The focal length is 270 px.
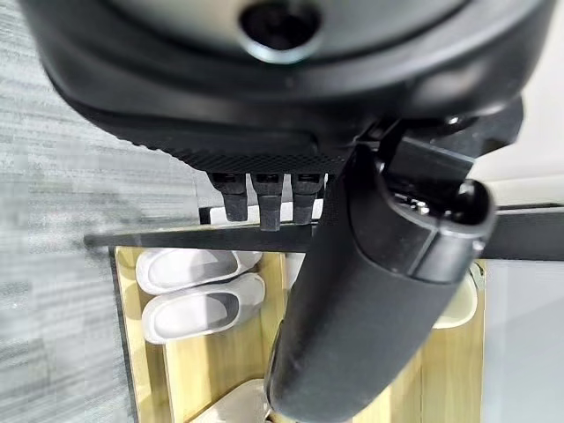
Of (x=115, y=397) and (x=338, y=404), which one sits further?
(x=115, y=397)

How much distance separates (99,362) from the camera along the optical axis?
2.076 ft

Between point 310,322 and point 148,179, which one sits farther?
point 148,179

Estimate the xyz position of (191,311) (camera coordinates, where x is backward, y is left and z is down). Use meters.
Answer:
(-0.524, 0.202, 0.174)

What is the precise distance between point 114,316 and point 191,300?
0.28 meters

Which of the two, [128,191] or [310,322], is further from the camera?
[128,191]

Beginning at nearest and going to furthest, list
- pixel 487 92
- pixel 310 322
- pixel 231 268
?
pixel 487 92
pixel 310 322
pixel 231 268

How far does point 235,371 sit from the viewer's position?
0.59 meters

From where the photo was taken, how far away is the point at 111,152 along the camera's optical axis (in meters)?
0.63

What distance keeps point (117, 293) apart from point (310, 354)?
0.74 metres

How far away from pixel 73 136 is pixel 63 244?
0.780 ft

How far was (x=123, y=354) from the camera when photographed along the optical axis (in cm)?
67.4

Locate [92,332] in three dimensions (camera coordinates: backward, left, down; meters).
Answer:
(-0.622, 0.472, 0.256)

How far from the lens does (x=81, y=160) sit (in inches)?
23.49

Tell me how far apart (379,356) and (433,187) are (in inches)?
1.68

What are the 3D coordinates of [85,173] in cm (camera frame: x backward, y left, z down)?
(-60.2, 47.1, -11.1)

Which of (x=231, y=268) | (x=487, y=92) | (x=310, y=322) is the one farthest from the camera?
(x=231, y=268)

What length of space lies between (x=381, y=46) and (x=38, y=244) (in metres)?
0.75

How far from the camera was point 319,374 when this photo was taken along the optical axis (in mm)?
75

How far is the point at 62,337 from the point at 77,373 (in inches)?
3.77

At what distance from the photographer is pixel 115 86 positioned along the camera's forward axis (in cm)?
5.1

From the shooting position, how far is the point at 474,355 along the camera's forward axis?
39.1 centimetres

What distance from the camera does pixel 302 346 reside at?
0.07 meters
